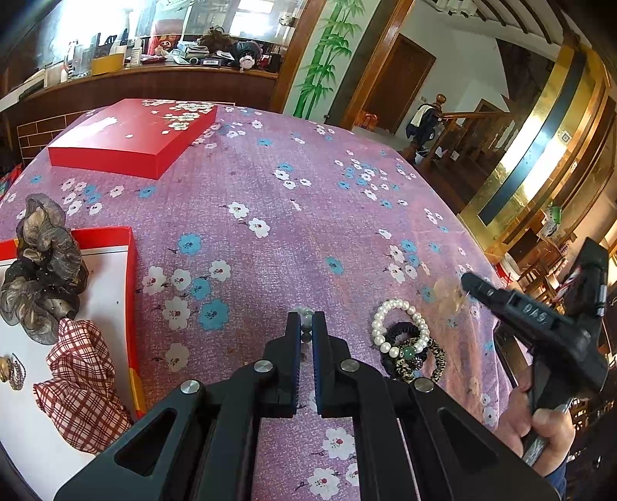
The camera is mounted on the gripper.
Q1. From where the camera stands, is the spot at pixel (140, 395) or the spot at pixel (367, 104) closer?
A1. spot at pixel (140, 395)

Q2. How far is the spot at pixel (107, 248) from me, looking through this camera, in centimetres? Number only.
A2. 15.4

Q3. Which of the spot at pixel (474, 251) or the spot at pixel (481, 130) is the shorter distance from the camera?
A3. spot at pixel (474, 251)

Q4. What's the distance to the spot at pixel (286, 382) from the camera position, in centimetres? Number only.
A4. 7.5

